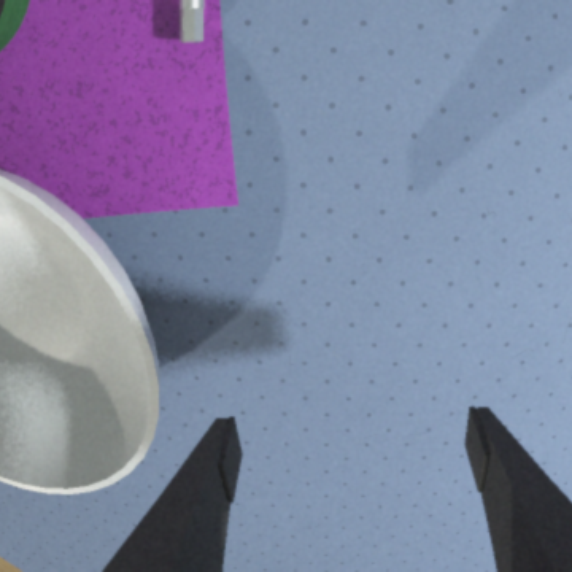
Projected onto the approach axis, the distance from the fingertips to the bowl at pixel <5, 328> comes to five centimetres.
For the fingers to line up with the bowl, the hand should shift fourteen centimetres to the left.
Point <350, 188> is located eight centimetres from the end effector's fingertips.
